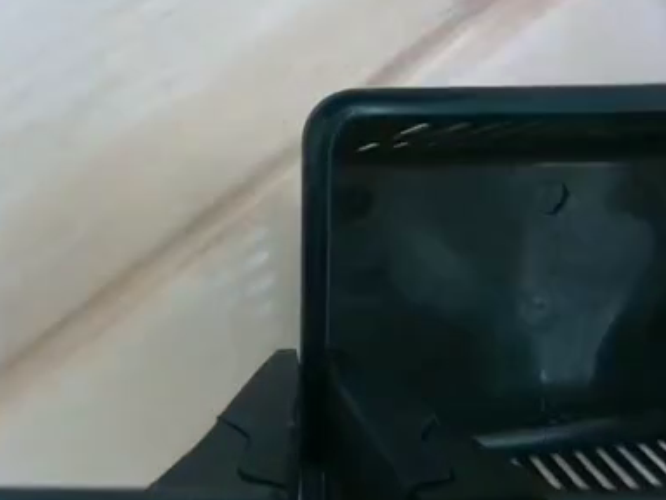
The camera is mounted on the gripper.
Q: What is the Euclidean distance between the spot at pixel (267, 193) and the basket seen at (533, 301)? (Unit: cm) A rough figure will do.
A: Around 7 centimetres
Q: What's the range from the camera to the basket seen at (533, 301)? (Unit: cm) A rough figure will do.
A: Around 15 centimetres
Q: Camera-to-spot at pixel (564, 202) range? (Unit: cm) A rough figure will do.
A: Around 15 centimetres
Q: I want the one farther from the camera, the spot at pixel (481, 84) or the spot at pixel (75, 200).
A: The spot at pixel (481, 84)
Q: How far is the spot at pixel (61, 462) from me, looking through this camera? (Unit: cm) A rough figure will do.
A: Around 12 centimetres
Q: I want to know how far the spot at pixel (61, 462) is from the spot at pixel (283, 372). (Unit: cm) A rough figure will do.
A: Around 7 centimetres
Q: how much farther is the spot at pixel (512, 268) compared to the spot at pixel (283, 372)
(Unit: cm) A rough figure will do.
A: Around 6 centimetres
